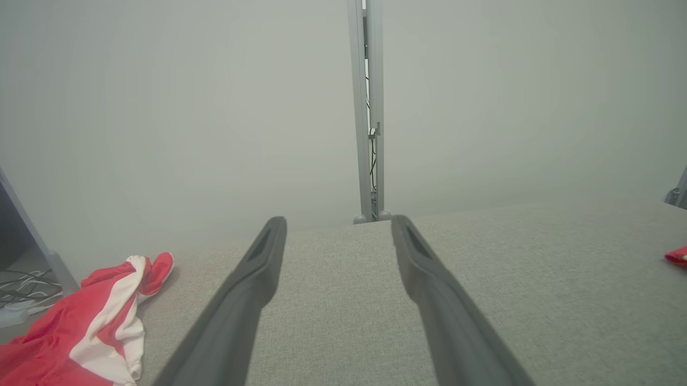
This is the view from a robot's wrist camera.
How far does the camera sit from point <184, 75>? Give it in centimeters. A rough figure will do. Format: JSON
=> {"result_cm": 60}
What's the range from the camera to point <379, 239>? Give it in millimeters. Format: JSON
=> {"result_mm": 430}
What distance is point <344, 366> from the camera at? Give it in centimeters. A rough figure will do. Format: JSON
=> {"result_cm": 23}
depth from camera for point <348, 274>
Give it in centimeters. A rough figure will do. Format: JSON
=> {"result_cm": 35}
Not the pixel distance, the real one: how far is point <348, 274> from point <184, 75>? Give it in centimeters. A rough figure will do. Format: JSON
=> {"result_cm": 60}
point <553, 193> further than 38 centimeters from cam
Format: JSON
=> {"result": true}
